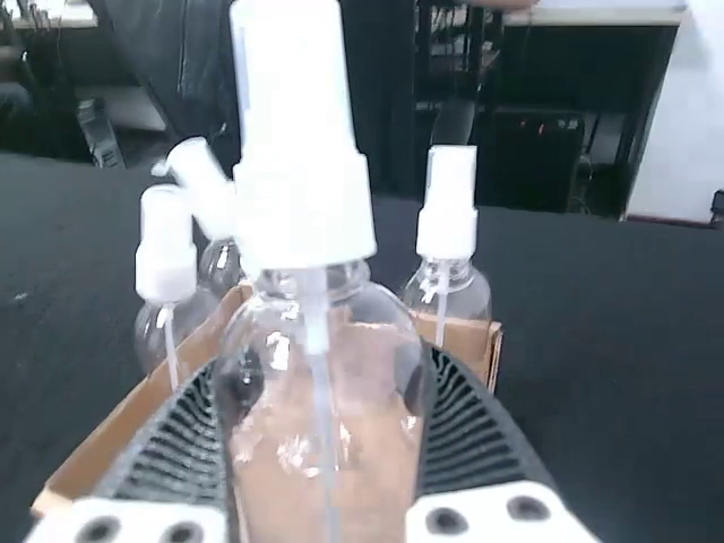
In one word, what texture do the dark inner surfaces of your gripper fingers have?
Ribbed
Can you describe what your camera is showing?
My gripper is holding a clear spray bottle with a white cap above a dark surface, with similar bottles and an open cardboard box behind it.
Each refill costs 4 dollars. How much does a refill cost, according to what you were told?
A refill costs 4 dollars.
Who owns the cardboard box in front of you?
I can't tell from the photo who owns it.
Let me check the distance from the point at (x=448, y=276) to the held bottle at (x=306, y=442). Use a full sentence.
Measured in 3D, the distance from the point at (x=448, y=276) to the held bottle at (x=306, y=442) is 11.6 cm.
